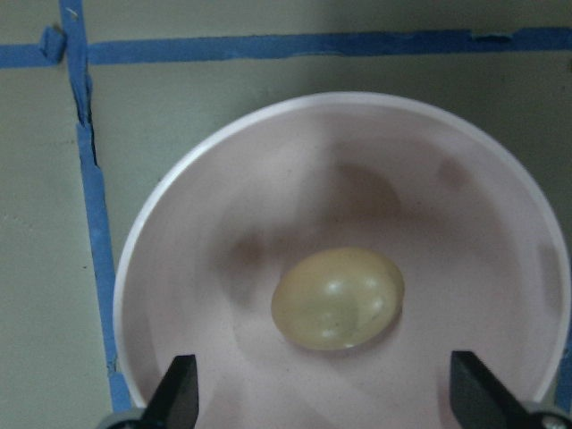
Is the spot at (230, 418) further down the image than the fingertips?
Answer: Yes.
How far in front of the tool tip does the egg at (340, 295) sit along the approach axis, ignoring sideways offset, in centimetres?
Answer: I'd say 1.1 cm.
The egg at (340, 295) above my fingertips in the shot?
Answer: Yes.
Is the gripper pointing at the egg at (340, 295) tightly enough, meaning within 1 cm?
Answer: no
